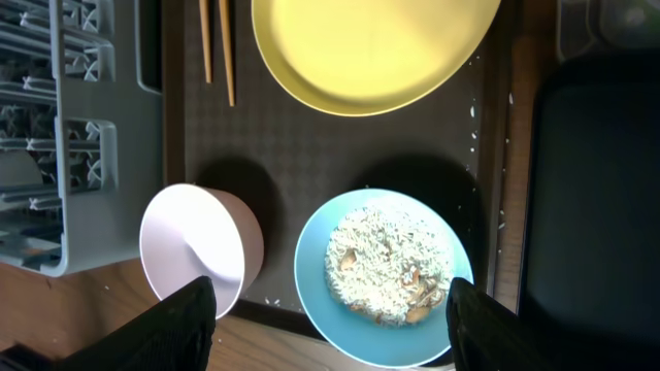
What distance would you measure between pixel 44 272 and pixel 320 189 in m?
0.25

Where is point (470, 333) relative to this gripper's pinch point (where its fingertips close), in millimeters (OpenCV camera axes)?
(37, 4, -9)

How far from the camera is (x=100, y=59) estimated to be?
289 millimetres

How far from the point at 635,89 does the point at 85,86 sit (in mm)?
391

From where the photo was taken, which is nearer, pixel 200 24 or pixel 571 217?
pixel 571 217

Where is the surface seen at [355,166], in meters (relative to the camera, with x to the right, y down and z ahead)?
(0.022, -0.014, 0.267)

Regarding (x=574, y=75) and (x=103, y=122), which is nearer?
(x=574, y=75)

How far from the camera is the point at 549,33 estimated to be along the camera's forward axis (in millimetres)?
208

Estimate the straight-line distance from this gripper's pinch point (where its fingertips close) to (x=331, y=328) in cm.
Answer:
16.6

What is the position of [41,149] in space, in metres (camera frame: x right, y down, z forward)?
(-0.337, -0.040, 0.391)

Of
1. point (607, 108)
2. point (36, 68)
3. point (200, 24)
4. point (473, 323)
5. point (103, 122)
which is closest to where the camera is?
point (473, 323)

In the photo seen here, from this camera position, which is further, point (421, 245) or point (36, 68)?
point (36, 68)

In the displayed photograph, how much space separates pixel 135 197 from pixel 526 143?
0.33 meters

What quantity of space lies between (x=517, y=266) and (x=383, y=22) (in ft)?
0.65

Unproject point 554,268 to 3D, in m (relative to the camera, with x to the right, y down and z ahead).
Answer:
(0.150, 0.056, 0.219)

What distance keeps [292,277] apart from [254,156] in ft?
0.38

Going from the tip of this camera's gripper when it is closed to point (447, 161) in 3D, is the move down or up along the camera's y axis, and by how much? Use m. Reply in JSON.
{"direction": "up", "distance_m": 0.051}

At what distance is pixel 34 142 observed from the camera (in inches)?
15.05

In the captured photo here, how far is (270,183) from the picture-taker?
30.0 centimetres

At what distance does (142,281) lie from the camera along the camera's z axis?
0.38 metres

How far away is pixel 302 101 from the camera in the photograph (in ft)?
0.85

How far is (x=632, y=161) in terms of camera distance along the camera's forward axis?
0.20 metres

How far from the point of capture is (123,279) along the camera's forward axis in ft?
1.30

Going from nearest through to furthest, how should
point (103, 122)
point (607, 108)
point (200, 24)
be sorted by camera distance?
point (607, 108)
point (103, 122)
point (200, 24)

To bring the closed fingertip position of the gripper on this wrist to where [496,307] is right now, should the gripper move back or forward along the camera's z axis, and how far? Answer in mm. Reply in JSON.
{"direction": "back", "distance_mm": 17}

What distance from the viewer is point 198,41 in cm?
31.9

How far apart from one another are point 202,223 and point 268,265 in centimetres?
8.1
